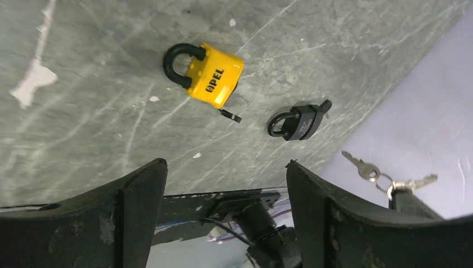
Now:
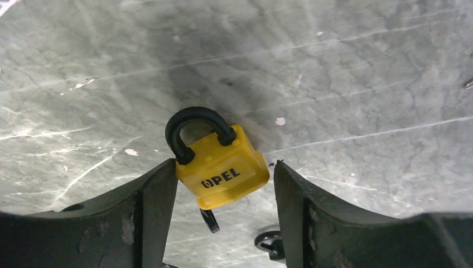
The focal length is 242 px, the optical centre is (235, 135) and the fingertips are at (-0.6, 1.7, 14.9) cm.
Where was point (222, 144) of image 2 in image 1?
[201, 60]
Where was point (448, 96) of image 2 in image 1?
out of view
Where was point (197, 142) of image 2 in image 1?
[188, 70]
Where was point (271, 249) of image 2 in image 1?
[283, 133]
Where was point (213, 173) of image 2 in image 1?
[208, 79]
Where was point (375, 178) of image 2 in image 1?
[319, 35]
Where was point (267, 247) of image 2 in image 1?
[279, 133]
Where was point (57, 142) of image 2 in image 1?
[106, 115]
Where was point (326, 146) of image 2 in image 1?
[271, 25]
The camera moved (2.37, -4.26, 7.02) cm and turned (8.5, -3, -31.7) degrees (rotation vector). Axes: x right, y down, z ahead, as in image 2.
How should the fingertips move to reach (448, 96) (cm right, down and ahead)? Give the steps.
Same point in image 1: out of view, so can't triangulate
Estimated depth ≈ 14.7 cm
Right of the camera ≈ 13.1 cm
Down from the camera ≈ -2.4 cm
From the fingertips = (right, down, depth) - fingertips = (13.1, -2.4, 14.7) - (-0.6, 1.7, 14.9) = (13.7, -4.1, -0.2) cm
Between the fingers? no
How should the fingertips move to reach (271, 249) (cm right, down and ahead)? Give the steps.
Same point in image 1: (283, 133)
Lens distortion: small
With the camera's turn undone = (283, 133) rotated by (-8.5, 3, 31.7) degrees = (280, 197)
Shift in y = 197 - 249 = -52 px
Pixels from centre = 197 - 135 = 62 px
Depth = (focal length * move down - pixels from centre * move ahead) / shift = (242 * (-4.26) - 62 * 7.02) / (-52) = (-1030.92 - 435.24) / (-52) = -1466.16 / (-52) = 28.2 cm
Right of the camera = (x - centre x) * depth / focal length = (271 - 235) * 28.2 / 242 = 4.2 cm
Down from the camera = (y - centre y) * depth / focal length = (249 - 135) * 28.2 / 242 = 13.3 cm
From the fingertips = (right, down, depth) - fingertips = (4.2, 13.3, 28.2) - (-0.6, 1.7, 14.9) = (4.8, 11.6, 13.3) cm
Between the fingers? no
